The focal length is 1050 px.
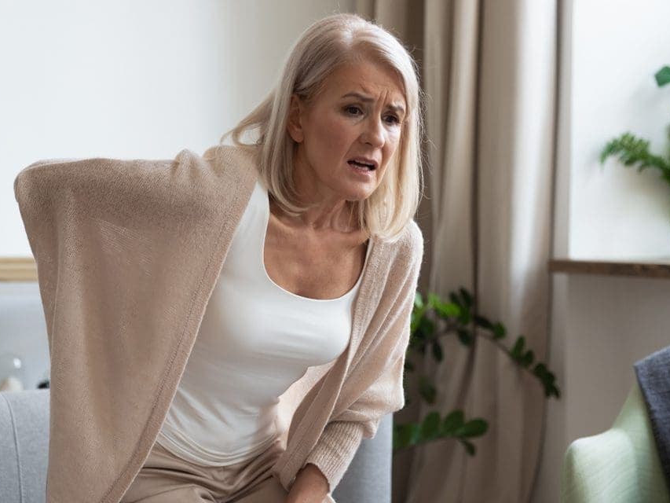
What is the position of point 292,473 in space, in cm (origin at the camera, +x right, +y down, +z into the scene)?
(-6, 34, 160)

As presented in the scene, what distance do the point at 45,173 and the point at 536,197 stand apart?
1.62 m

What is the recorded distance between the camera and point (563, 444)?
276cm

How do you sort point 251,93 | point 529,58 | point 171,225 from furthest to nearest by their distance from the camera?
point 251,93, point 529,58, point 171,225

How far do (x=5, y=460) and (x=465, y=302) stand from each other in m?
1.42

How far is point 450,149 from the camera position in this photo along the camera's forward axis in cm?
292

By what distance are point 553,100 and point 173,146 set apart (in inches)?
42.6

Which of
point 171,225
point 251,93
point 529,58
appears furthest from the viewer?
point 251,93

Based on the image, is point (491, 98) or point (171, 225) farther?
point (491, 98)

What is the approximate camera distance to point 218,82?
3127 millimetres

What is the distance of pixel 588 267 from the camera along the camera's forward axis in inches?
101

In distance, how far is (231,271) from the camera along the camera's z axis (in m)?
1.47

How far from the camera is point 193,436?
5.02ft

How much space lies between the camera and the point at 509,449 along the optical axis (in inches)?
110

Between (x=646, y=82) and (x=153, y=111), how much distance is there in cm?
136

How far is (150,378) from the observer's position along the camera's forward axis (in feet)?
4.62

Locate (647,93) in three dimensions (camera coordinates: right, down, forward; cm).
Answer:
(83, -42, 280)

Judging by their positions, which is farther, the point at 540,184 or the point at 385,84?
the point at 540,184

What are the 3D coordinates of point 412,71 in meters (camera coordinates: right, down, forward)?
(0.11, -0.26, 1.55)

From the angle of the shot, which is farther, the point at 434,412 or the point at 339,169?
the point at 434,412

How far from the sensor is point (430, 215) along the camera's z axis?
3143 millimetres

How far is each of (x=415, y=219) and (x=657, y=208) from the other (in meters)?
0.72

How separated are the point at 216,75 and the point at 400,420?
3.87ft
